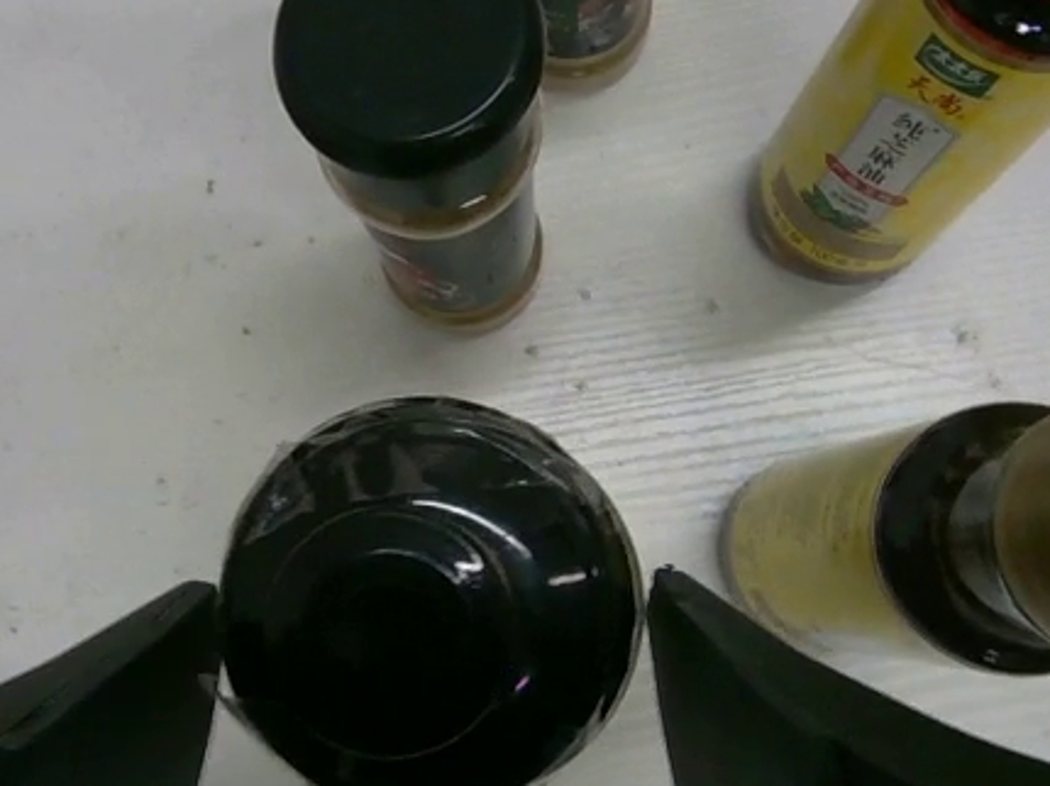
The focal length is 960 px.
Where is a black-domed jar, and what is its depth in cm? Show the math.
Pixel: (430, 577)
Edge pixels: (278, 460), (572, 754)
Apparent size = sqrt((572 - 278)^2 + (754 - 460)^2) = 416 px
True size: about 5.5 cm
Depth = focal length * true size / apparent size = 960 * 5.5 / 416 = 12.7 cm
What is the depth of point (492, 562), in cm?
11.8
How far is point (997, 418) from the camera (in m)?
0.124
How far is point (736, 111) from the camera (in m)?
0.241
